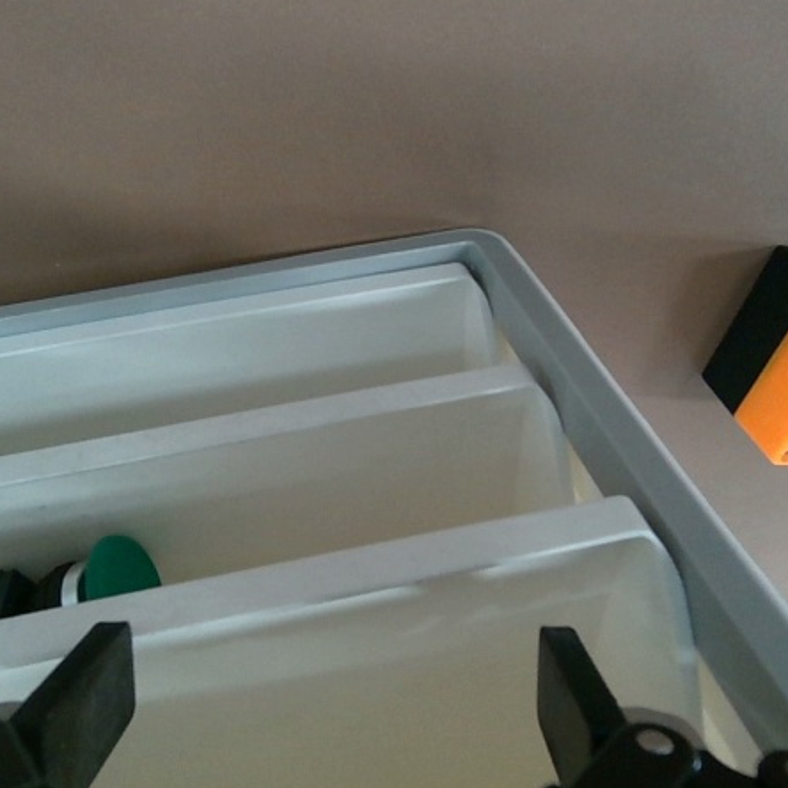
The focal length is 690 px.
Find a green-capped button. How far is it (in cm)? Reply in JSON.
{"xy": [110, 570], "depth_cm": 21.3}
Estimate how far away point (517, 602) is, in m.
0.162
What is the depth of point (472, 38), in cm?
23.0
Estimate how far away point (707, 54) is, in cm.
24.6
